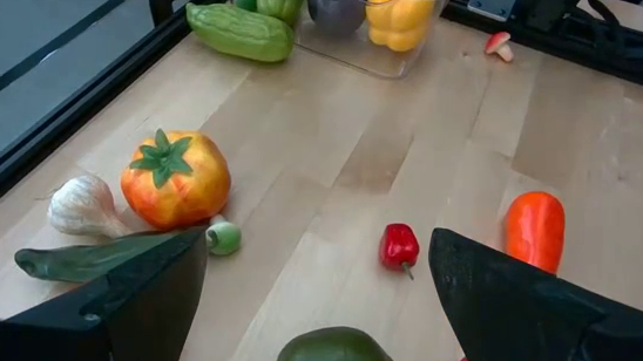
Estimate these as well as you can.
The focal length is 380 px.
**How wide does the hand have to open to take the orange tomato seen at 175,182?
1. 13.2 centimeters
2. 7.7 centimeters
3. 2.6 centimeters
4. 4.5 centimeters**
2. 7.7 centimeters

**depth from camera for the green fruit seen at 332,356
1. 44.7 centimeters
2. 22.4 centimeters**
2. 22.4 centimeters

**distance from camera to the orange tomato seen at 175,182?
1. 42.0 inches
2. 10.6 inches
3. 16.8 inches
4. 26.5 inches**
2. 10.6 inches

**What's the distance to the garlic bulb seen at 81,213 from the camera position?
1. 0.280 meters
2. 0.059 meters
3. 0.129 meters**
1. 0.280 meters

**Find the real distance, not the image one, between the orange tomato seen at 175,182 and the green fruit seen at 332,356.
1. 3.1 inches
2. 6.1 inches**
2. 6.1 inches

